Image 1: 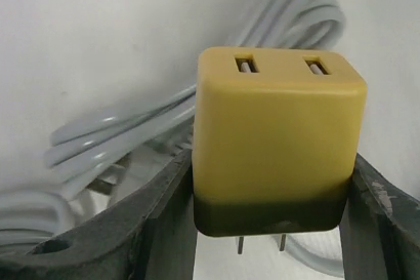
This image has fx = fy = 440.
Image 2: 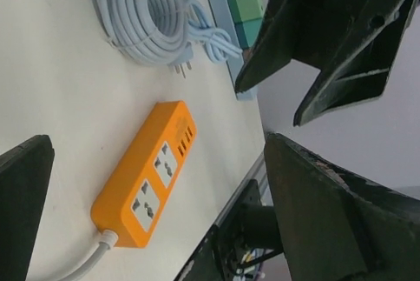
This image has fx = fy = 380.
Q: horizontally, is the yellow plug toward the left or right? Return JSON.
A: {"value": "left"}
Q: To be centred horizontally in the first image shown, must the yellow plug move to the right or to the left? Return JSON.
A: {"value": "left"}
